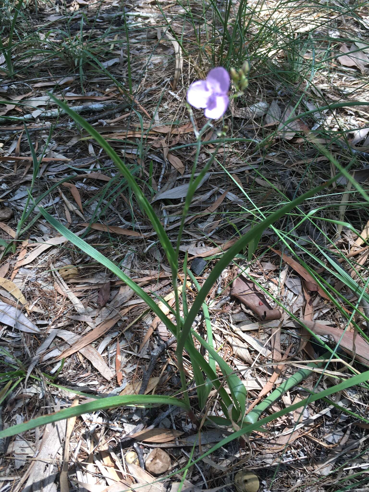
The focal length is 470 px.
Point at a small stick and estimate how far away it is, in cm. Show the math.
Location: (153, 363)
Edge pixels: (138, 393), (170, 336)
Size in the image = √((170 - 138)² + (393 - 336)²) = 65 px
True size ≈ 6.2 cm
Distance from the camera = focal length × true size / size in the image = 470 × 6.2 / 65 = 44.8 cm
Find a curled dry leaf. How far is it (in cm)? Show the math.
Location: (177, 57)
Edge pixels: (168, 30), (175, 89)
Size in the image = √((175 - 168)² + (89 - 30)²) = 59 px
True size ≈ 8.3 cm
Distance from the camera = focal length × true size / size in the image = 470 × 8.3 / 59 = 66.1 cm
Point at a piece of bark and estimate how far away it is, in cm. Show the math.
Location: (253, 299)
Edge pixels: (233, 280), (279, 319)
Size in the image = √((279 - 233)² + (319 - 280)²) = 60 px
True size ≈ 6.2 cm
Distance from the camera = focal length × true size / size in the image = 470 × 6.2 / 60 = 48.6 cm
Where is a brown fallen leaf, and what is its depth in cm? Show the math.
Location: (92, 334)
Edge pixels: (55, 360), (132, 306)
Size in the image = √((132 - 55)² + (360 - 306)²) = 94 px
True size ≈ 9.3 cm
Distance from the camera = focal length × true size / size in the image = 470 × 9.3 / 94 = 46.5 cm
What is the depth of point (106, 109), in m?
0.633
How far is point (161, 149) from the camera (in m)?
0.595
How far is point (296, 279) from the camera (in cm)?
50.8
